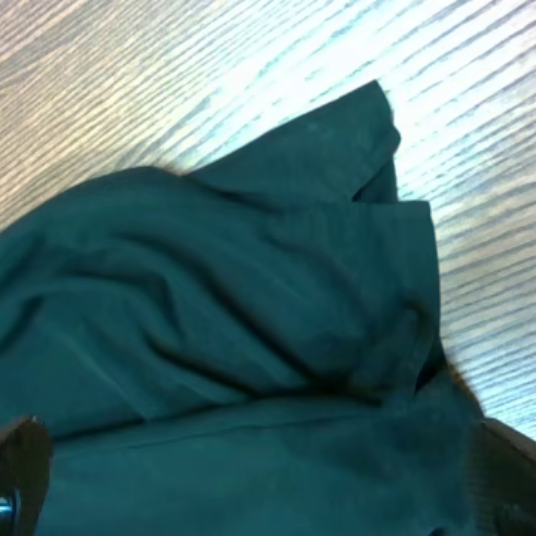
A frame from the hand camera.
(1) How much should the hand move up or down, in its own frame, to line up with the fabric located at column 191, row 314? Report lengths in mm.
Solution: The gripper's vertical error to the fabric located at column 191, row 314, expressed in its own frame, is 83 mm down.
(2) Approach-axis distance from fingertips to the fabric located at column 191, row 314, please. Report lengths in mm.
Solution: Projected onto the approach axis, the distance from the fingertips to the fabric comes to 192 mm.
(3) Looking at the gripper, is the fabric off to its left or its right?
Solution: The fabric is positioned to the gripper's left.
